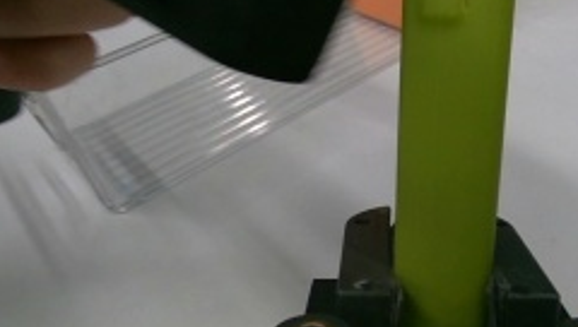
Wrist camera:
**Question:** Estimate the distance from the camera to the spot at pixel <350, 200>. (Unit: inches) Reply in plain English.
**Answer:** 9.7 inches.

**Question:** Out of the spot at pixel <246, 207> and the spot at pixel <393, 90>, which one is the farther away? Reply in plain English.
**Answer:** The spot at pixel <393, 90> is more distant.

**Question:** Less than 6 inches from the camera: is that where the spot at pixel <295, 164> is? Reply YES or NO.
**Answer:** NO

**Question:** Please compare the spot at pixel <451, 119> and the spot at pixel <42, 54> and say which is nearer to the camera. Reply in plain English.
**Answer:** The closer one is the spot at pixel <451, 119>.

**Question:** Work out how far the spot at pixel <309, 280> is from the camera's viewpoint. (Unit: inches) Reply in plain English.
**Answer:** Roughly 8.4 inches.

